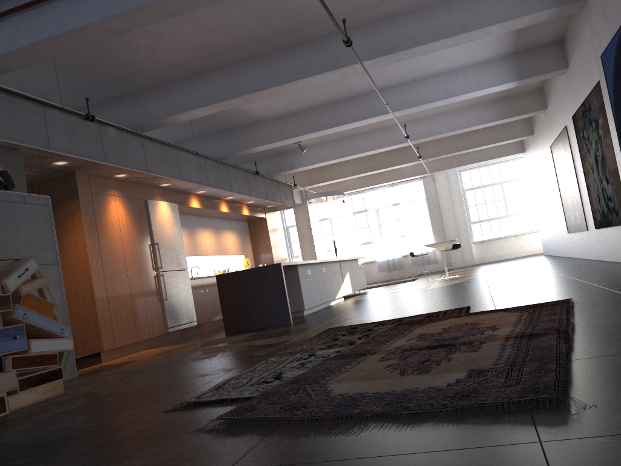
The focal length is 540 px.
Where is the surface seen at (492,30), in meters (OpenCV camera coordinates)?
(2.13, -2.87, 7.21)

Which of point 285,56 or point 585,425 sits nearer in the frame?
point 585,425

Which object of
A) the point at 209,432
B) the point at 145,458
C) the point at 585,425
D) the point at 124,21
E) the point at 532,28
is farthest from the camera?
the point at 532,28

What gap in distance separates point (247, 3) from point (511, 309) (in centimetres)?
458

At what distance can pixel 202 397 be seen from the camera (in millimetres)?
3353

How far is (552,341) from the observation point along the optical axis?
3.06 metres

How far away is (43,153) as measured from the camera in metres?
6.55

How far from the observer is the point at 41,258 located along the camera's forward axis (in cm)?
605

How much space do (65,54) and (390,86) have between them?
5723 mm

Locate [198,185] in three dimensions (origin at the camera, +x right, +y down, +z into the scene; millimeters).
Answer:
(-2529, -1102, 10074)

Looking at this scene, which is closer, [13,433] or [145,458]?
[145,458]

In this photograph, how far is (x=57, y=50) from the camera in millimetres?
5636

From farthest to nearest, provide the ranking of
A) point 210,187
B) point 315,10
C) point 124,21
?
1. point 210,187
2. point 315,10
3. point 124,21

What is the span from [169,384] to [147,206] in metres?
5.38

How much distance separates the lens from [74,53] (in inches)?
268

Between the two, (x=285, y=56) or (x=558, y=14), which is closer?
(x=558, y=14)

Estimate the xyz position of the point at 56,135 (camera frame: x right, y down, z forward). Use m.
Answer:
(-3.43, -1.36, 6.65)

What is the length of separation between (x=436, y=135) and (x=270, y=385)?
10.6 metres

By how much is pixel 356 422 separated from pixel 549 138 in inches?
473

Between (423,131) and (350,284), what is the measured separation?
4109 millimetres

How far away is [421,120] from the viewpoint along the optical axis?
1303 centimetres

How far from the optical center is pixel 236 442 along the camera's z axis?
2333 millimetres

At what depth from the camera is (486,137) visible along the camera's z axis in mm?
15420
